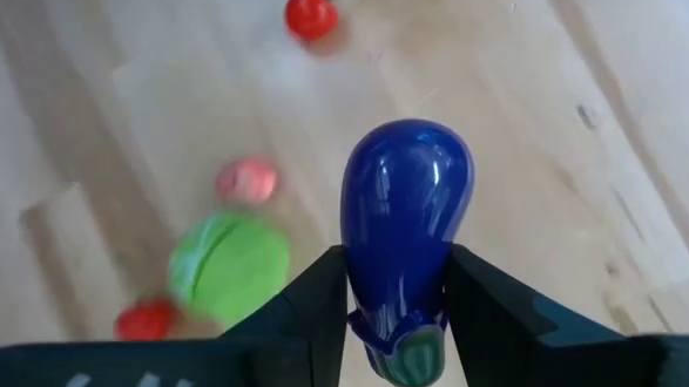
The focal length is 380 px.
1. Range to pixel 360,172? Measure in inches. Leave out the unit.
3.7
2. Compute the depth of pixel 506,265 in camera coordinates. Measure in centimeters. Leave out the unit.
17.7
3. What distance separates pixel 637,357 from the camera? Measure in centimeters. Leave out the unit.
3.8
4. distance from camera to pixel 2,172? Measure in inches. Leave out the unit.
9.0
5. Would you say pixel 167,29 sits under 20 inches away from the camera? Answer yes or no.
Yes.
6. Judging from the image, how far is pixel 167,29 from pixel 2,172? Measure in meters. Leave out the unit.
0.128
